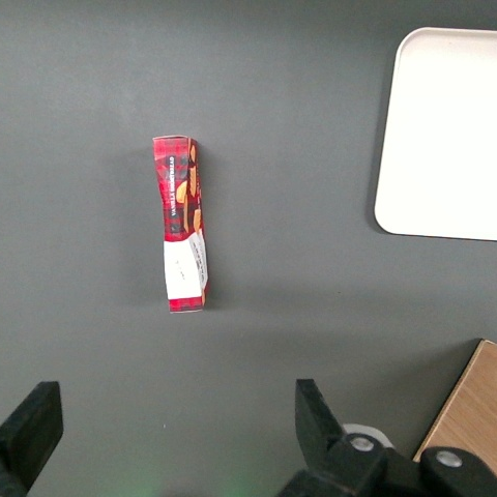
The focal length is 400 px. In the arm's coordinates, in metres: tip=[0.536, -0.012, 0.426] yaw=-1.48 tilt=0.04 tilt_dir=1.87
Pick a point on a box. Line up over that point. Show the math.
Box: pixel (175, 152)
Going straight down, the gripper lands at: (207, 239)
Offset right in the image ≈ -0.030 m
Offset up in the image ≈ 0.112 m
Image right, in the arm's axes = (cos(yaw), sin(yaw)) = (cos(-1.48), sin(-1.48)) = (0.091, -0.996)
Image up, in the arm's axes = (-sin(yaw), cos(yaw)) = (0.996, 0.091)
Move = offset right × image right + offset up × image up = -0.030 × (0.091, -0.996) + 0.112 × (0.996, 0.091) = (0.109, 0.040) m
Goal = tip + move = (0.536, -0.012) + (0.109, 0.040) = (0.645, 0.028) m
Length of the move = √(0.109² + 0.040²) = 0.116 m
Already lined up (within 0.02 m)? 0.116 ≥ 0.02, so no
